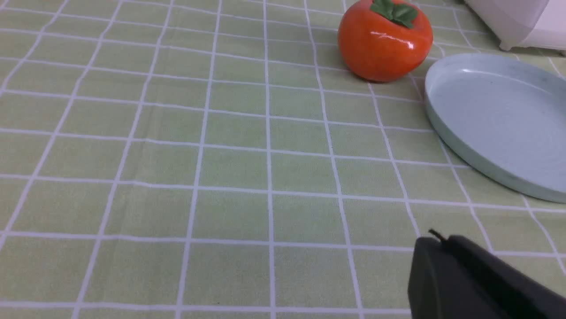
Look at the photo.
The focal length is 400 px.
### In this picture, how far from the camera is the plate located at (499, 119)? Use cm.
36.0 cm

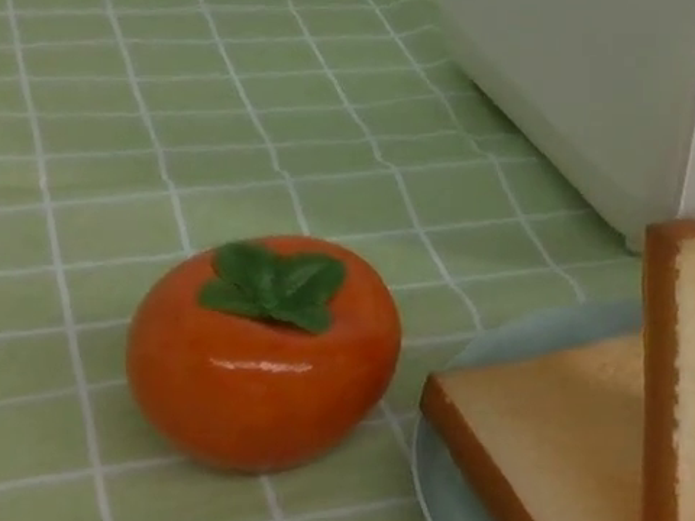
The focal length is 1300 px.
### In this picture, how far from the camera is point (141, 246)? Use cm.
54.8 cm

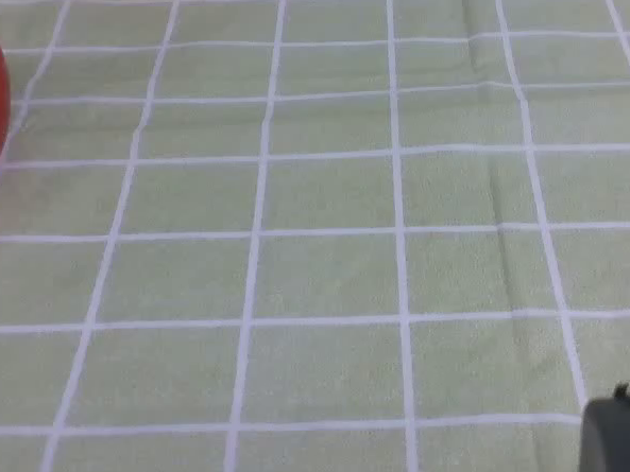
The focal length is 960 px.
### In this picture, how far from the camera is point (384, 5)? Use cm.
41.5 cm

